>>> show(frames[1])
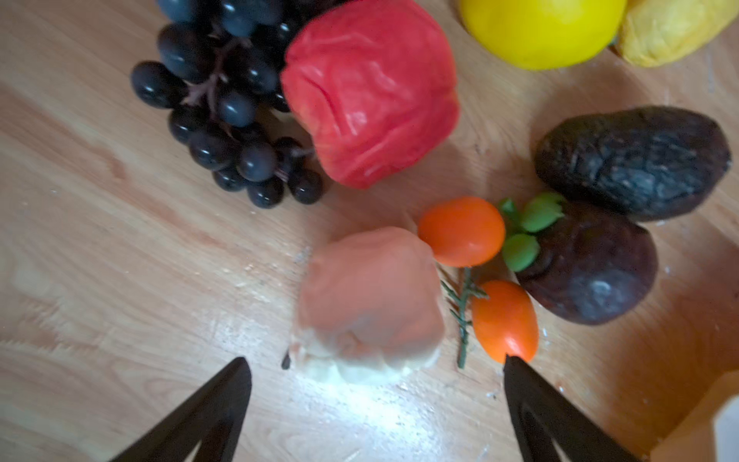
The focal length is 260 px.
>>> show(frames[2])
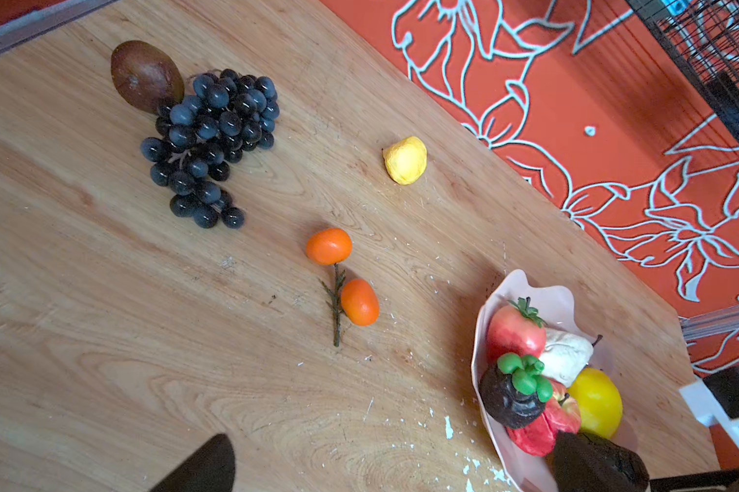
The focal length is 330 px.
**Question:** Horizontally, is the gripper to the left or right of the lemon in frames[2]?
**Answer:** left

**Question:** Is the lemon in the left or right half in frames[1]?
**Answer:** right

